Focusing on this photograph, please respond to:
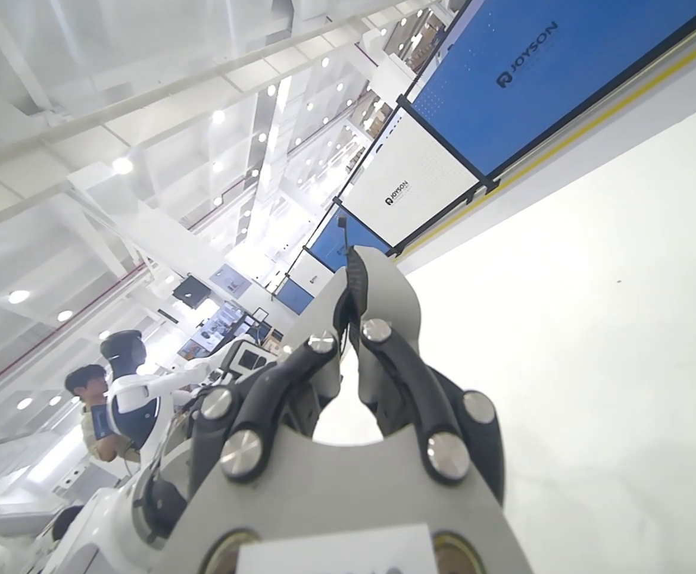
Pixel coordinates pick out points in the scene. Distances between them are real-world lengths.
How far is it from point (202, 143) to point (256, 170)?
1687mm

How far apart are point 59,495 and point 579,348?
9288mm

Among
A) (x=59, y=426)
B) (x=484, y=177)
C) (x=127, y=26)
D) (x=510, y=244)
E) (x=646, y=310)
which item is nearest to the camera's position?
(x=646, y=310)

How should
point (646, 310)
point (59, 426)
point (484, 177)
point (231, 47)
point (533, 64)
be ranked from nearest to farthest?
point (646, 310) < point (533, 64) < point (484, 177) < point (231, 47) < point (59, 426)

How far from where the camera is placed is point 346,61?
7.734 metres

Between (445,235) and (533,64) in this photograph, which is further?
(445,235)

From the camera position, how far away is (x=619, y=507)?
153mm

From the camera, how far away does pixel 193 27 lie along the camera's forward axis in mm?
4992

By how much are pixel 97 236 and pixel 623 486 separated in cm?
766.9

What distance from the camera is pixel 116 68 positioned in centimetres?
460.5

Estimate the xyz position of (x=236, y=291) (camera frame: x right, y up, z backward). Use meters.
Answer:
(-2.247, -0.065, -5.572)

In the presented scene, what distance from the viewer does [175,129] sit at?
5.179 meters

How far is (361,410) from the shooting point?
1.539 ft

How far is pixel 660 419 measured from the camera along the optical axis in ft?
0.525

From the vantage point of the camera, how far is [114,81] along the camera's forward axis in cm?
471.5

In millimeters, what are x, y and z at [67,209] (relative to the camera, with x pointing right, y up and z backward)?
(-5101, 1427, -4881)

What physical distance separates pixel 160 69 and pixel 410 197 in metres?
5.980

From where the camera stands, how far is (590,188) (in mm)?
339

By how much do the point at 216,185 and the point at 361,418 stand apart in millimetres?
8229

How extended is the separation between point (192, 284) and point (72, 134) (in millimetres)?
3150

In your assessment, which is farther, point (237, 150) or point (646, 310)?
point (237, 150)

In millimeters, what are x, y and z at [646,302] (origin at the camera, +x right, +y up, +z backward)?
(235, -12, -205)

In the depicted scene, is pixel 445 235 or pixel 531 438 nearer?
pixel 531 438
